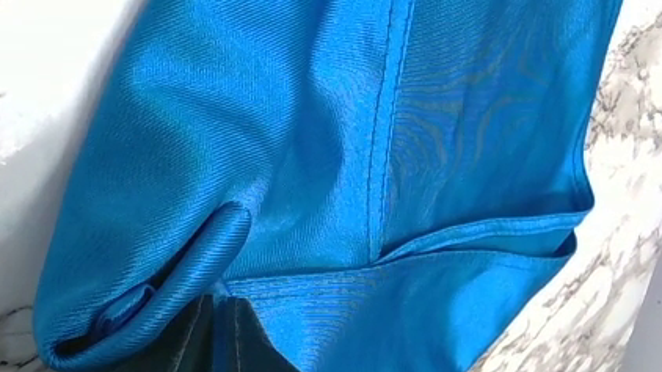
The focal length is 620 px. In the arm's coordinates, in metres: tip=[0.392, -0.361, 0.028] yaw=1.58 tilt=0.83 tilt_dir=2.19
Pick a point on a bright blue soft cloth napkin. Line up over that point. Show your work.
Bright blue soft cloth napkin: pixel (338, 131)
Spot straight below the gripper: (213, 309)
Gap right in the image ≈ 0.048 m
Gap up in the image ≈ 0.035 m
Image right, in the arm's axes = (cos(yaw), sin(yaw)) = (cos(1.58), sin(1.58)) = (-0.009, 1.000)
Image up, in the arm's axes = (-sin(yaw), cos(yaw)) = (-1.000, -0.009)
Move = gap right × image right + gap up × image up = 0.048 × (-0.009, 1.000) + 0.035 × (-1.000, -0.009) = (-0.035, 0.048) m
Goal = tip + move = (0.392, -0.361) + (-0.035, 0.048) = (0.357, -0.313) m
Length of the move = √((-0.035)² + 0.048²) = 0.059 m
Already lined up (within 0.02 m)? 0.059 ≥ 0.02, so no
